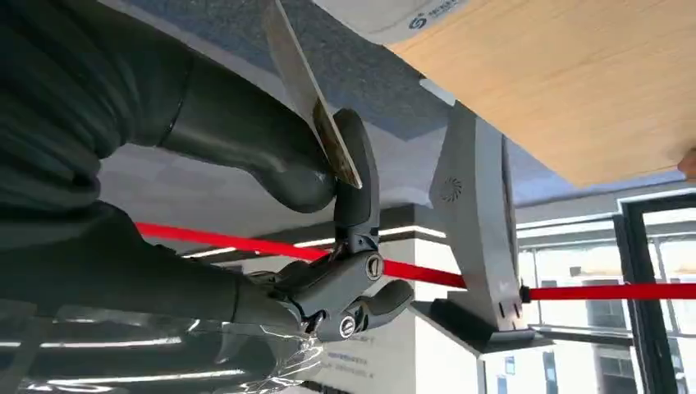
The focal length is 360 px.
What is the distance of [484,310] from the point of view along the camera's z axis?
1.08 metres

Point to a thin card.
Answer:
(310, 93)

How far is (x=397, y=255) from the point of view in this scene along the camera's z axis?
3333 millimetres

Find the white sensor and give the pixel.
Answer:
(395, 15)

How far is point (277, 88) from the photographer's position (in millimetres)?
1619
